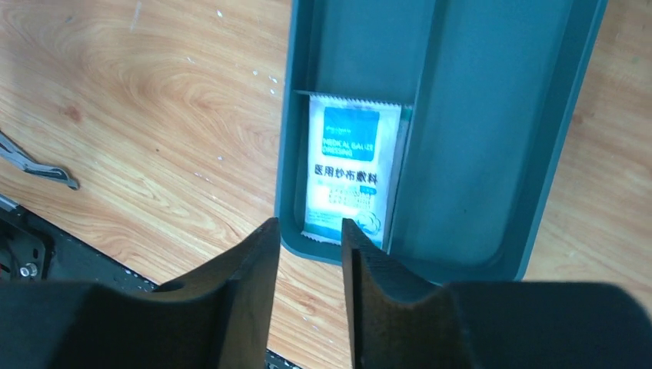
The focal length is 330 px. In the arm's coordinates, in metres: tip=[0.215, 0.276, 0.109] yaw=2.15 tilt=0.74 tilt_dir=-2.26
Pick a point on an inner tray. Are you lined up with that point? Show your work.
Inner tray: pixel (480, 61)
Where the gripper would land, going straight down: (344, 192)
Gap right in the image ≈ 0.080 m
Gap up in the image ≈ 0.083 m
Image right, in the arm's axes = (cos(yaw), sin(yaw)) = (cos(2.15), sin(2.15)) = (-0.547, 0.837)
Image up, in the arm's axes = (-sin(yaw), cos(yaw)) = (-0.837, -0.547)
Move = gap right × image right + gap up × image up = 0.080 × (-0.547, 0.837) + 0.083 × (-0.837, -0.547) = (-0.113, 0.022) m
New position = tip + move = (0.215, 0.276) + (-0.113, 0.022) = (0.102, 0.298) m
Distance to move = √((-0.113)² + 0.022²) = 0.115 m
Lined up (within 0.02 m)? 0.115 ≥ 0.02, so no
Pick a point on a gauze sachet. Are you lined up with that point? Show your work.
Gauze sachet: pixel (354, 124)
Where the gripper would land, going straight down: (344, 192)
Gap right in the image ≈ 0.006 m
Gap up in the image ≈ 0.045 m
Image right, in the arm's axes = (cos(yaw), sin(yaw)) = (cos(2.15), sin(2.15)) = (-0.547, 0.837)
Image up, in the arm's axes = (-sin(yaw), cos(yaw)) = (-0.837, -0.547)
Move = gap right × image right + gap up × image up = 0.006 × (-0.547, 0.837) + 0.045 × (-0.837, -0.547) = (-0.041, -0.020) m
New position = tip + move = (0.215, 0.276) + (-0.041, -0.020) = (0.174, 0.256) m
Distance to move = √((-0.041)² + (-0.020)²) = 0.046 m
Lined up (within 0.02 m)? 0.046 ≥ 0.02, so no
